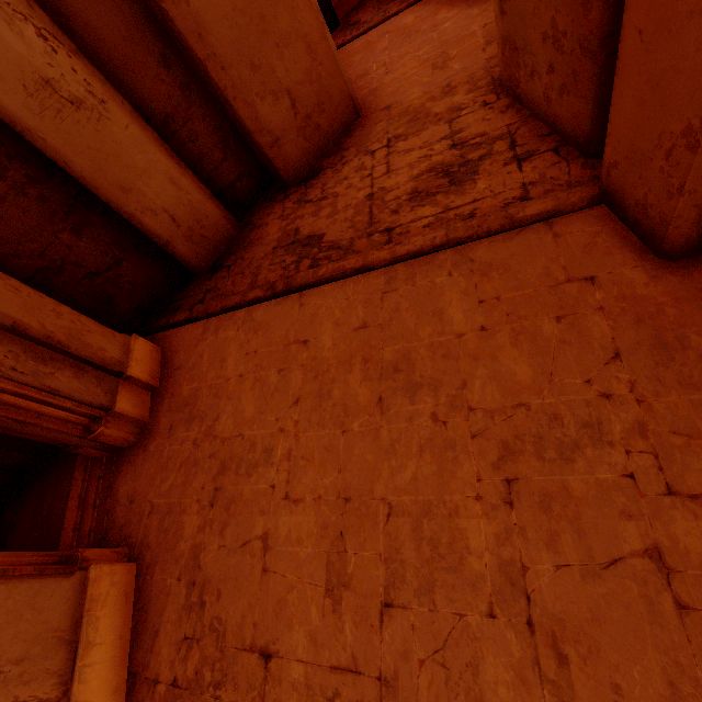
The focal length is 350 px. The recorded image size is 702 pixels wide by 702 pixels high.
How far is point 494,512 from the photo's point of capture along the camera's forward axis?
101 inches

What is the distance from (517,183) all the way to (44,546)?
7.12m

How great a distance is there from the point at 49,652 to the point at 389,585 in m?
2.89

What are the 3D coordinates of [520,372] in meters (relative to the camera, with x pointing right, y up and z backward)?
(1.43, -0.18, -2.95)

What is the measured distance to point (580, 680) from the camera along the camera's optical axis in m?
2.01

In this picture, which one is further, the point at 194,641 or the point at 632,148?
the point at 194,641

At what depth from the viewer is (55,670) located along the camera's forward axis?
288cm

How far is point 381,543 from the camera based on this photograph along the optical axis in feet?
9.24

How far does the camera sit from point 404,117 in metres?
5.53

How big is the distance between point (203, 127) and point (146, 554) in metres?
5.80

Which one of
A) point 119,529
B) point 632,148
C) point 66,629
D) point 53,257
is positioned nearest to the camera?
point 632,148

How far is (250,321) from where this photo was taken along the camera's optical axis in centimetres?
486

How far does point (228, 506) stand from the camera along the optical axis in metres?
3.62

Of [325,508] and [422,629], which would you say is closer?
[422,629]

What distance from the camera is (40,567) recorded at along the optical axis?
3189 millimetres

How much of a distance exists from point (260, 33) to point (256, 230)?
257 cm

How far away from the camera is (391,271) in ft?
13.6

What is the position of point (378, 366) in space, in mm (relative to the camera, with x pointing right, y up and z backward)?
(287, -163, -3598)

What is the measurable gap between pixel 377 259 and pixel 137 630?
4607mm

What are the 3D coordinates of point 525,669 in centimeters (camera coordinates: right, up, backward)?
(106, -193, -213)

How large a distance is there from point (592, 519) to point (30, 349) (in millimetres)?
5560

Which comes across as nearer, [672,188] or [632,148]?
[672,188]

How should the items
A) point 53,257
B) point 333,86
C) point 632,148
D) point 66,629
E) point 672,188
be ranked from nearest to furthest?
point 672,188
point 632,148
point 66,629
point 53,257
point 333,86
